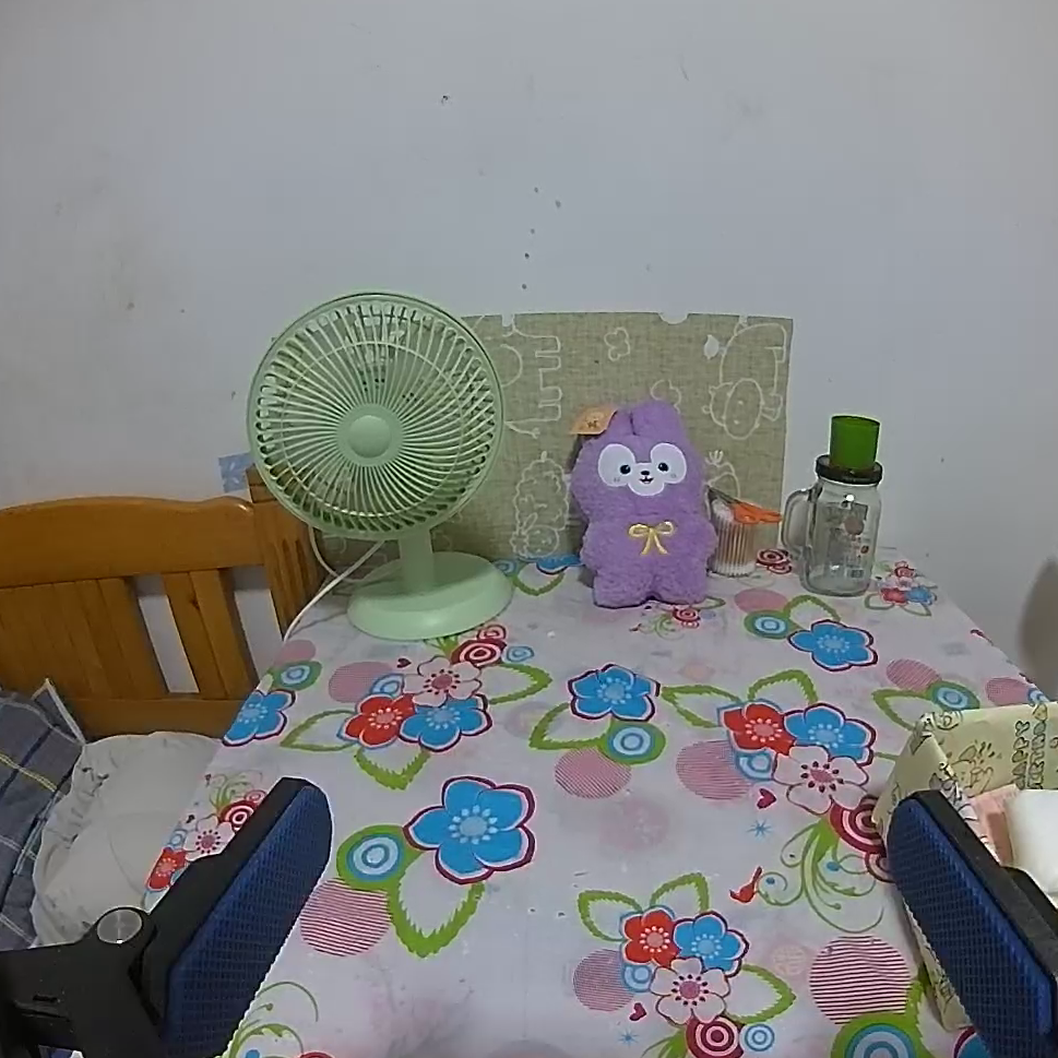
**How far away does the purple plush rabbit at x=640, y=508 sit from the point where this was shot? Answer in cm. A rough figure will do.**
67 cm.

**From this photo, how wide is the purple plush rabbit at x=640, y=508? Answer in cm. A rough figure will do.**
13 cm.

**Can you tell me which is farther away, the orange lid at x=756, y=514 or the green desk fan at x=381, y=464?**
The orange lid.

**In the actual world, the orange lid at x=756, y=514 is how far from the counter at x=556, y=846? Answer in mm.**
438 mm.

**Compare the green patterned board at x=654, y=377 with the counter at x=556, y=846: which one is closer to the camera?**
The counter.

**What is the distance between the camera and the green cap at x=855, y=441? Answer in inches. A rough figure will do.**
25 in.

